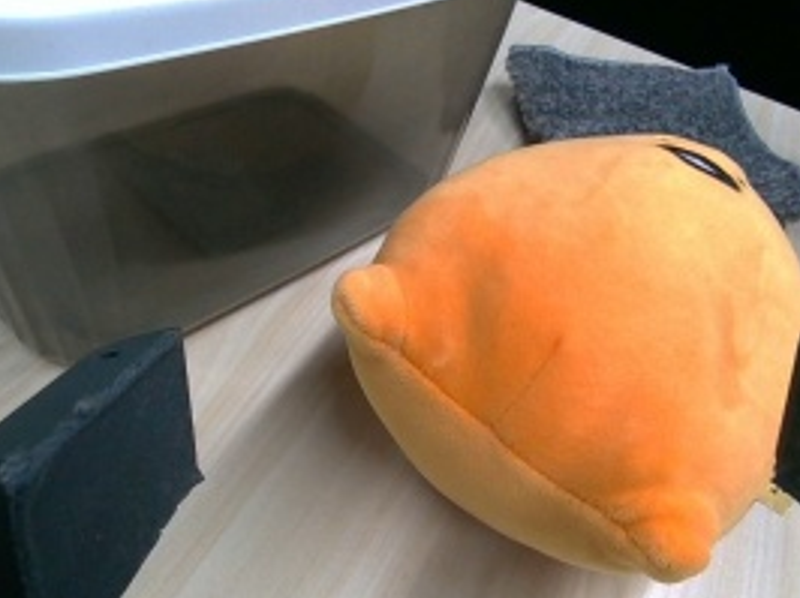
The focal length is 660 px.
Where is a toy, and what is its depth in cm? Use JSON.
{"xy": [572, 326], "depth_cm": 14.7}
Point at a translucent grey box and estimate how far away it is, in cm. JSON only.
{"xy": [196, 196], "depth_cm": 19.9}
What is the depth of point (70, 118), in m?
0.15
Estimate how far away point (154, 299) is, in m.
0.22
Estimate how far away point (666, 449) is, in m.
0.14
